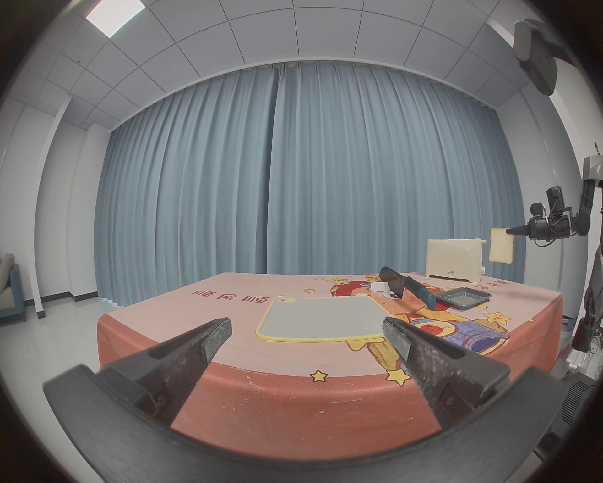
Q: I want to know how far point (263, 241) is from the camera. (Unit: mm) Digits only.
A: 1207
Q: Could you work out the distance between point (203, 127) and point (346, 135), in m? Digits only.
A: 1.397
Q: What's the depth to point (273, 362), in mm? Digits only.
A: 174
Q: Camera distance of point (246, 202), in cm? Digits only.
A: 121.0
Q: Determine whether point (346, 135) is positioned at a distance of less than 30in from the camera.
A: nope
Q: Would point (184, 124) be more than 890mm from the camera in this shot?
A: yep
